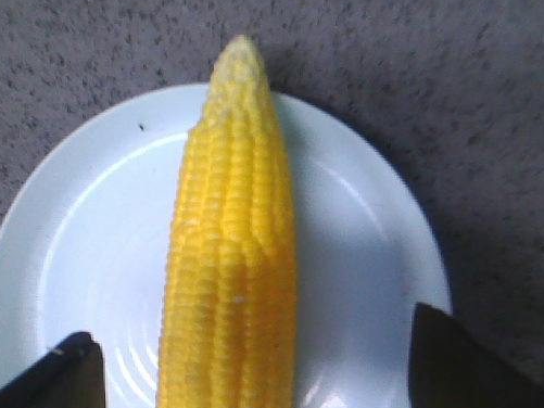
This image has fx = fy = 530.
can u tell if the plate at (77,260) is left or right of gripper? Left
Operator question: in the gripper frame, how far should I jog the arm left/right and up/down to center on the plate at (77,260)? 78 millimeters to the left, 26 millimeters down
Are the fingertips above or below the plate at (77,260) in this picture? Below
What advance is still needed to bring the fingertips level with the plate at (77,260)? 112 millimeters
